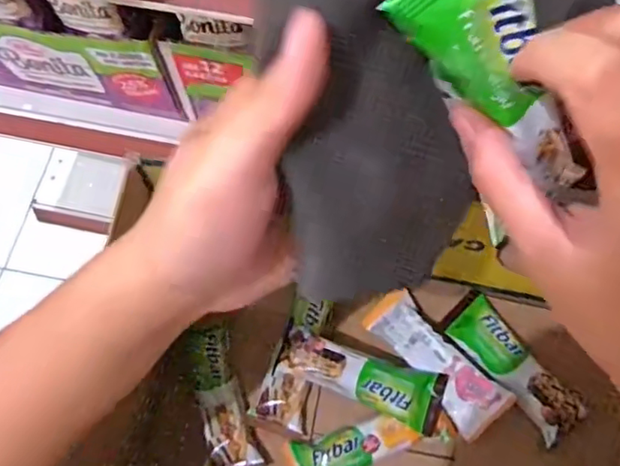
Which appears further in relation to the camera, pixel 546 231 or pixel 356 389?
pixel 356 389

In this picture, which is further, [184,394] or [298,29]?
[184,394]

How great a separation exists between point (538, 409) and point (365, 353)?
14.2cm

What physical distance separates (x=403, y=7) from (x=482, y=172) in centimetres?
6.1

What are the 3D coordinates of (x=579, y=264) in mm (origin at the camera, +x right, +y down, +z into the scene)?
(83, 10, 179)

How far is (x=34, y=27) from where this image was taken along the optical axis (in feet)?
1.33

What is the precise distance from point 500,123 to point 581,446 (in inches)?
13.77

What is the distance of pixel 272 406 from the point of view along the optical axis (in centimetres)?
47.9

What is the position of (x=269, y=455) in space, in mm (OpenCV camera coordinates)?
(-34, 183, 482)

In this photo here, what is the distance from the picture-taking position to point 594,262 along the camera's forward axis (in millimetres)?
174

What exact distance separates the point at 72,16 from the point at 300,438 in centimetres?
35.6

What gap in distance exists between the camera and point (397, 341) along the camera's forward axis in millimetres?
498

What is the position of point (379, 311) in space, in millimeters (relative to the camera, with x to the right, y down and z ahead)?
(62, 70, 524)

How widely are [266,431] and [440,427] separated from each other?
5.64 inches

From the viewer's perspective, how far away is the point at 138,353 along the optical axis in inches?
9.56

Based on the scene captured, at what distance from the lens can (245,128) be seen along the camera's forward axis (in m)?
0.17

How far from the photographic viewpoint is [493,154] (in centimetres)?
19.4

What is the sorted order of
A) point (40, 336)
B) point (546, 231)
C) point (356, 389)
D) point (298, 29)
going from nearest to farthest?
1. point (298, 29)
2. point (546, 231)
3. point (40, 336)
4. point (356, 389)

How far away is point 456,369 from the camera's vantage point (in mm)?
466

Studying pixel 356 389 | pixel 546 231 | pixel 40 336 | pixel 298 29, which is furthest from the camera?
pixel 356 389

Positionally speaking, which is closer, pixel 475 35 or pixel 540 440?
pixel 475 35

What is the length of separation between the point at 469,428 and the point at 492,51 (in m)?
0.35

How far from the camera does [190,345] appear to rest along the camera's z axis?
1.632 feet
